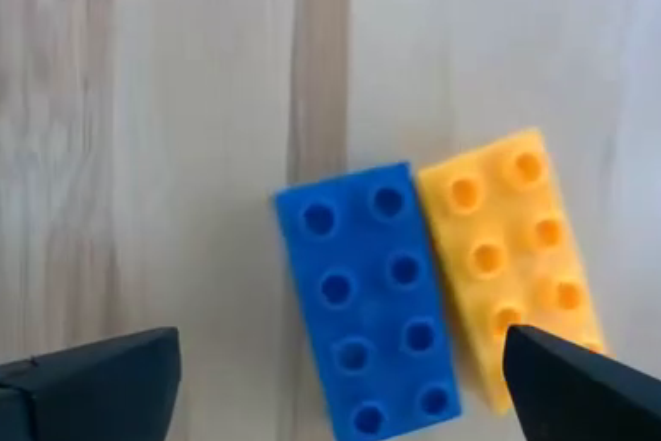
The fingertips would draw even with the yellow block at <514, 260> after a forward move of 0.02 m.
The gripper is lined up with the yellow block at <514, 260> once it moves 0.04 m to the right and 0.01 m up.
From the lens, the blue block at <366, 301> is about 0.12 m away.
